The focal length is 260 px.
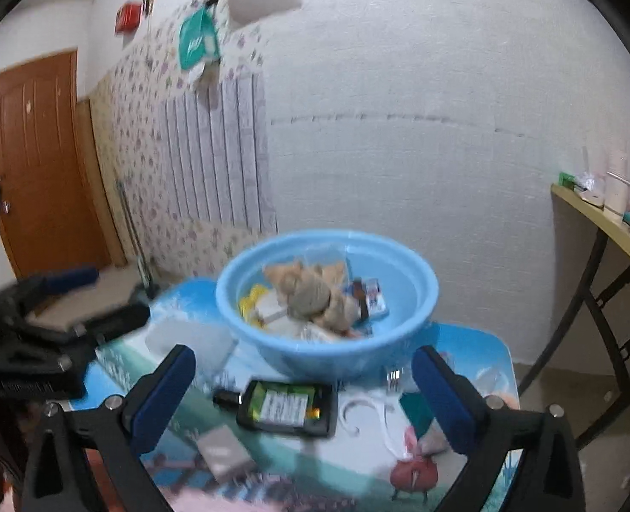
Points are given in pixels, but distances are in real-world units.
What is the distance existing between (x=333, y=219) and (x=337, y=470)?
2.406 feet

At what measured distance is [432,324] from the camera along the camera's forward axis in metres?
0.344

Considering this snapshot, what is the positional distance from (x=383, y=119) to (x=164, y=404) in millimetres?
743

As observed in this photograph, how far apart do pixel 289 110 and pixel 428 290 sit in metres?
0.704

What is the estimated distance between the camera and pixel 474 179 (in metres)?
0.587

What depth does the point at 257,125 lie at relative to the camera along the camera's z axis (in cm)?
79.3

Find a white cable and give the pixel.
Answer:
(385,427)

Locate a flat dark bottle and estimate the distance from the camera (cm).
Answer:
(286, 407), 21.4 cm

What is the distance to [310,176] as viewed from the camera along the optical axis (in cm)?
80.3

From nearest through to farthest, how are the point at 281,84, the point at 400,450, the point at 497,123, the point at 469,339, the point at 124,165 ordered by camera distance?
1. the point at 400,450
2. the point at 469,339
3. the point at 497,123
4. the point at 281,84
5. the point at 124,165

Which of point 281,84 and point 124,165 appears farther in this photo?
point 124,165

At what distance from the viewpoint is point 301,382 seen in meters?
0.263

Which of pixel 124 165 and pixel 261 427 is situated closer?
pixel 261 427

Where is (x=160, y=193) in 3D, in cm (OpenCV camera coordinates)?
(-81.6, -34.2, 118.6)

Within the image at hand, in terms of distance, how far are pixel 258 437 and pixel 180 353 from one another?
0.177 m

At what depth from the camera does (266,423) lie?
19.8 cm

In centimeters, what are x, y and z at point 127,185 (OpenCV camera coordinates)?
(-119.3, -47.5, 131.6)

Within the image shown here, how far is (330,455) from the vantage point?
0.185m

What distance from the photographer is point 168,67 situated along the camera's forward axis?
0.802 m
